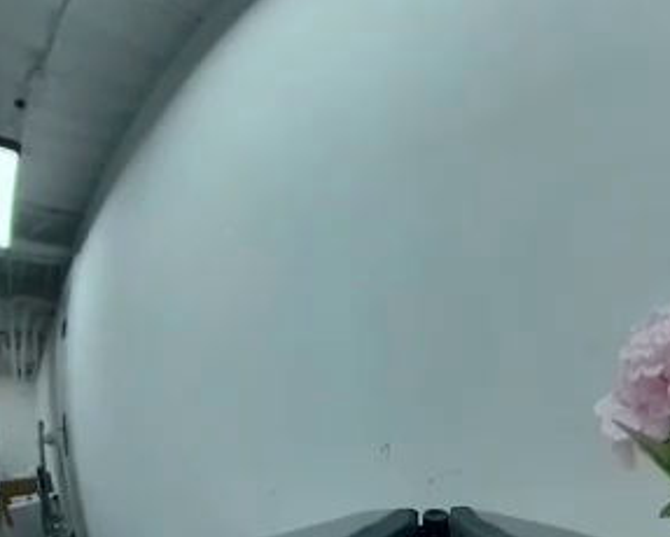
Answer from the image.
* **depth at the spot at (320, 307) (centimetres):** 51.2
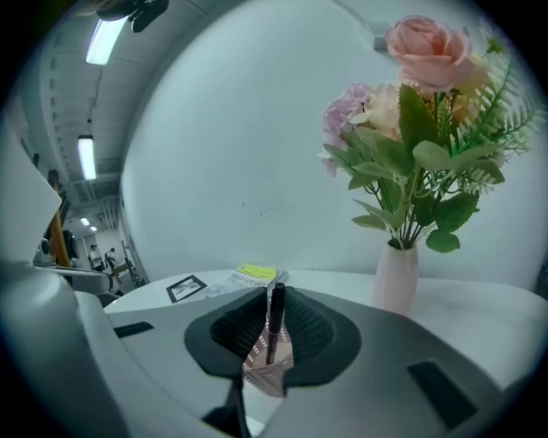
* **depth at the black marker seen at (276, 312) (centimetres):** 9.9
